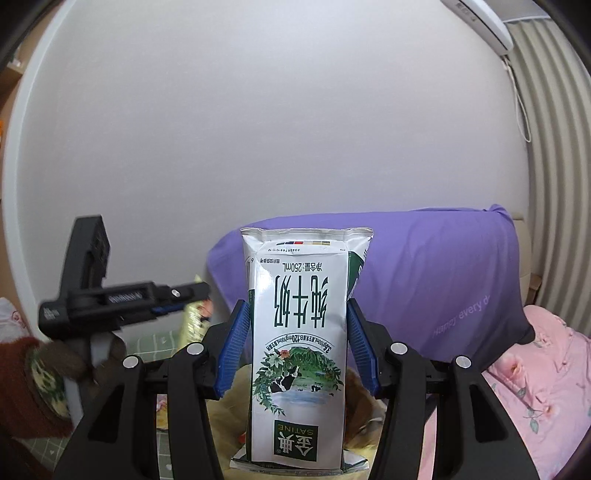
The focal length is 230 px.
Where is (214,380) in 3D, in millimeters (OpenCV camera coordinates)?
(-28, 45, 65)

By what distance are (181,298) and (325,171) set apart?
15.16 inches

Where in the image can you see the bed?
(547, 369)

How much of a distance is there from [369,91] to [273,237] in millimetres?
545

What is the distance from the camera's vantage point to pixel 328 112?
0.435 meters

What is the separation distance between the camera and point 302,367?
101 millimetres

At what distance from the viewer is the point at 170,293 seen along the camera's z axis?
17.6 centimetres

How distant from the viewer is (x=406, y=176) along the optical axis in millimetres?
533

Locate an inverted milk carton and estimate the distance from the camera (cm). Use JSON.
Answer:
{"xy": [300, 343], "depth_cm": 10.5}

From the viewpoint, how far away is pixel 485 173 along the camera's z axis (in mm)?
667

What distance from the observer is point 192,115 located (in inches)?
14.04

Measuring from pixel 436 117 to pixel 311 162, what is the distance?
47.7 cm

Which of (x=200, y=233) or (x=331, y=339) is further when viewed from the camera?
(x=200, y=233)

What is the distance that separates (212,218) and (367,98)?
0.461 metres

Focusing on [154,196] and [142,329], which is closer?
[154,196]

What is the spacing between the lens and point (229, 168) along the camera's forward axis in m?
0.406

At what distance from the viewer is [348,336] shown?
10.6 cm

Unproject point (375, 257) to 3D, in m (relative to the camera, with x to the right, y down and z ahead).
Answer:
(0.146, 0.017, 0.403)

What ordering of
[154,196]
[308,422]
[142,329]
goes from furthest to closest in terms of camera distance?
1. [142,329]
2. [154,196]
3. [308,422]
